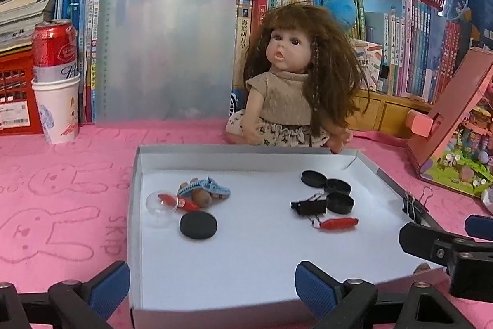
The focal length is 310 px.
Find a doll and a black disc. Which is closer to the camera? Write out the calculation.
Doll: pixel (302, 69), depth ≈ 40.8 cm
Black disc: pixel (196, 226), depth ≈ 27.3 cm
Depths: 27.3 < 40.8
Closer: black disc
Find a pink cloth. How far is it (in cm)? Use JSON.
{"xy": [29, 212], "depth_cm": 27.6}
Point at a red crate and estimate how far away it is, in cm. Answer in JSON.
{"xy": [1, 80], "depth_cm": 39.9}
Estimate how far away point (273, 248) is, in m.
0.267
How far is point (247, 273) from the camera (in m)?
0.240
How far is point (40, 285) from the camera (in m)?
0.204
